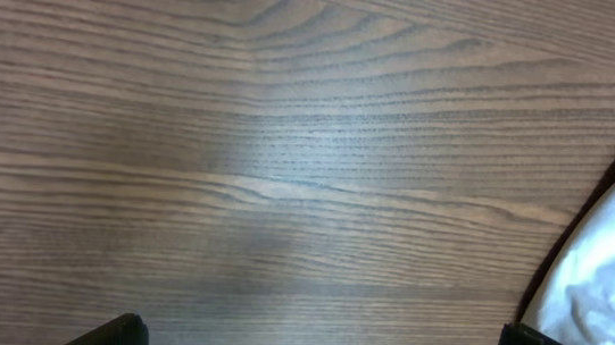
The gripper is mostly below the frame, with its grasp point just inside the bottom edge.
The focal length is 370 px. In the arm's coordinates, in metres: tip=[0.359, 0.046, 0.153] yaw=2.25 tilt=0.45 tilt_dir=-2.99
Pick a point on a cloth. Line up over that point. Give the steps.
Cloth: pixel (608, 306)
Going straight down, the gripper lands at: (268, 236)
Gap right in the picture ≈ 0.280 m
Gap up in the picture ≈ -0.065 m
Picture right, in the arm's axes = (cos(yaw), sin(yaw)) = (cos(2.25), sin(2.25)) = (-0.628, 0.778)
Picture up, in the arm's axes = (-sin(yaw), cos(yaw)) = (-0.778, -0.628)
Move = gap right · picture right + gap up · picture up = 0.280 · (-0.628, 0.778) + (-0.065) · (-0.778, -0.628) = (-0.125, 0.259) m
New position = tip + move = (0.359, 0.046) + (-0.125, 0.259) = (0.234, 0.305) m
Length of the move = √((-0.125)² + 0.259²) = 0.288 m
Lined up before the move (within 0.02 m)? 0.288 ≥ 0.02, so no
